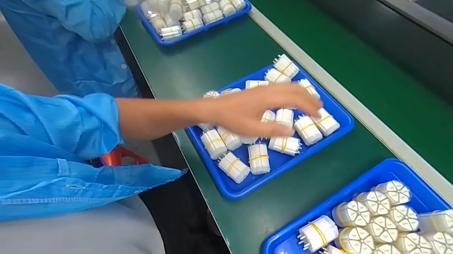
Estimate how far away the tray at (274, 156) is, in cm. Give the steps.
Endpoints: (202, 160), (322, 87)
Physical span: about 31.6 cm
Span in pixels = sqrt((322 - 202)^2 + (160 - 87)^2) = 140 px
Focal length: about 210 px
Distance = focal length * physical span / span in pixels = 210 * 31.6 / 140 = 47.4 cm
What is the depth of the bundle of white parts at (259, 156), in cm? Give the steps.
Endpoints: (256, 143), (260, 174)
Physical span: about 6.5 cm
Span in pixels = sqrt((260 - 256)^2 + (174 - 143)^2) = 31 px
Distance = focal length * physical span / span in pixels = 210 * 6.5 / 31 = 44.0 cm
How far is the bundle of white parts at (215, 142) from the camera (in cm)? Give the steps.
Endpoints: (206, 131), (221, 156)
Physical span: about 6.2 cm
Span in pixels = sqrt((221 - 206)^2 + (156 - 131)^2) = 29 px
Distance = focal length * physical span / span in pixels = 210 * 6.2 / 29 = 44.9 cm
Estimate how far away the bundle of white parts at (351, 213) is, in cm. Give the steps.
Endpoints: (331, 213), (370, 214)
Physical span: about 6.8 cm
Span in pixels = sqrt((370 - 331)^2 + (214 - 213)^2) = 39 px
Distance = focal length * physical span / span in pixels = 210 * 6.8 / 39 = 36.6 cm
